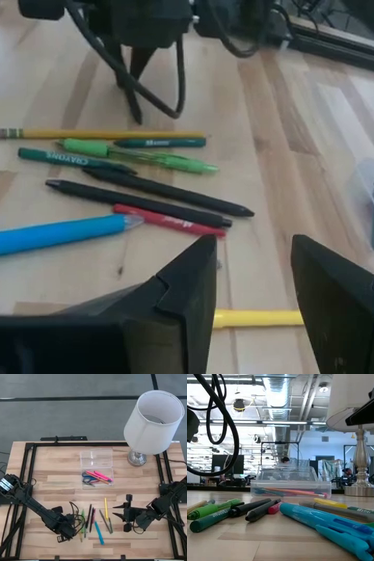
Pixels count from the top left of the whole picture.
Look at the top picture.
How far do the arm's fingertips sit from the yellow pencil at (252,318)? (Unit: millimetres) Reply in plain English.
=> 133 millimetres.
